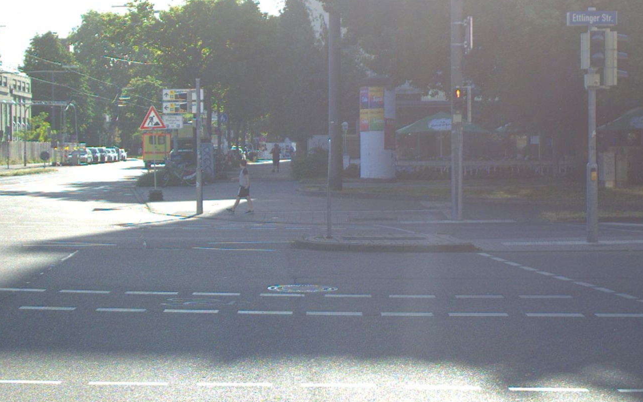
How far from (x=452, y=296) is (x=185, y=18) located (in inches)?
2306

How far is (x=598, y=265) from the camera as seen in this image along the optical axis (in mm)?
22107

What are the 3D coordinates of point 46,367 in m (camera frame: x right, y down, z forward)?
(-1.98, 1.19, 12.35)

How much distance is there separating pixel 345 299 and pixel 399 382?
6182mm

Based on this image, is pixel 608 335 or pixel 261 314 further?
pixel 261 314

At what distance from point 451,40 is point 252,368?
33696 millimetres

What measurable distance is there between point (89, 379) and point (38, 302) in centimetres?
536

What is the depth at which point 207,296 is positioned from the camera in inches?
713

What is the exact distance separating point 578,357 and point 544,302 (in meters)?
4.39

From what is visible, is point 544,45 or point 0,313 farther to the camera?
point 544,45

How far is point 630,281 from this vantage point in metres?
20.0

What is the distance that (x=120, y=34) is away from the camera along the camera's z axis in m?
78.7

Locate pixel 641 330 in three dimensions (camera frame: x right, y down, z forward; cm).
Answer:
(286, 115, 1535)

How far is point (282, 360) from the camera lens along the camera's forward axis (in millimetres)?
12915

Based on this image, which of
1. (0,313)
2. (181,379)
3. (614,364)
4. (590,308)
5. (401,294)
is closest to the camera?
(181,379)

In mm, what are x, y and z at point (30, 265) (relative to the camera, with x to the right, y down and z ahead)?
(-3663, 804, 21617)

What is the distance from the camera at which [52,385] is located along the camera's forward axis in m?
11.4

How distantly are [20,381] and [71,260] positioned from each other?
1107 cm

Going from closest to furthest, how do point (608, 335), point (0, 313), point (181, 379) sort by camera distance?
point (181, 379), point (608, 335), point (0, 313)

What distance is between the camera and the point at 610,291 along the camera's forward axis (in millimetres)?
18840

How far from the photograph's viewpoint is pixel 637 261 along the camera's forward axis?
22776mm

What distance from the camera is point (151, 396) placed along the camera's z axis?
11.1 m

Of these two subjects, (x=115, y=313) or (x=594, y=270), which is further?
(x=594, y=270)
